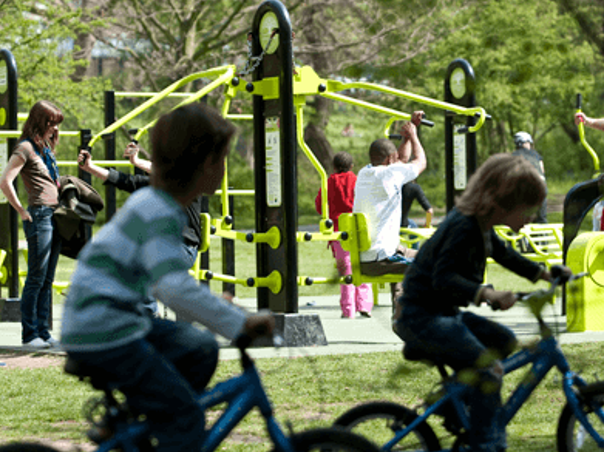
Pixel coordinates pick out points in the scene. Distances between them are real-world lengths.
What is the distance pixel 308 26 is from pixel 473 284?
48251 millimetres

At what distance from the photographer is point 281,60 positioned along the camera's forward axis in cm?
1837

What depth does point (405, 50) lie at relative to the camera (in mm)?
56983

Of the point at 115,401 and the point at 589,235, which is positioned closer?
the point at 115,401

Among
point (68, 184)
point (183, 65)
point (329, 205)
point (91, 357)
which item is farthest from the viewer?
point (183, 65)

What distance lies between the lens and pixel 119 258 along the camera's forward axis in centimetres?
680

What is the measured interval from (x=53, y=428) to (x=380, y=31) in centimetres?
4168

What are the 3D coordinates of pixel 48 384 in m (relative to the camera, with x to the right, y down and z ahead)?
(-1.53, 0.96, 14.98)

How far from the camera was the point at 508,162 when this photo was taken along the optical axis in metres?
8.98

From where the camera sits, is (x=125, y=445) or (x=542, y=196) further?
(x=542, y=196)

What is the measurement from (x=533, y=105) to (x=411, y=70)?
5046 mm

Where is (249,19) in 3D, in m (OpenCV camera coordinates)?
(-1.22, -4.80, 57.41)

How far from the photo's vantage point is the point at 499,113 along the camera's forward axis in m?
62.7

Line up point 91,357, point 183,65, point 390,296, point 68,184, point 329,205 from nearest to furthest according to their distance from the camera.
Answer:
point 91,357 → point 68,184 → point 329,205 → point 390,296 → point 183,65

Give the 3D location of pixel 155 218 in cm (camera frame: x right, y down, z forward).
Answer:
(-40, -2, 679)

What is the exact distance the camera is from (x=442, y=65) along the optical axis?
57.5 meters

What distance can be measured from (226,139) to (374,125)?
64261 millimetres

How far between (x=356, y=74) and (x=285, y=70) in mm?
7243

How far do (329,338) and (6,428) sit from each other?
7.11 meters

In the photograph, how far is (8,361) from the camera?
16.9 meters

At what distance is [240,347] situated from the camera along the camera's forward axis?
7022mm

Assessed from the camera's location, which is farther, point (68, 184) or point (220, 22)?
point (220, 22)

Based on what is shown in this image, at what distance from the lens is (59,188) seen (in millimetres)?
18042
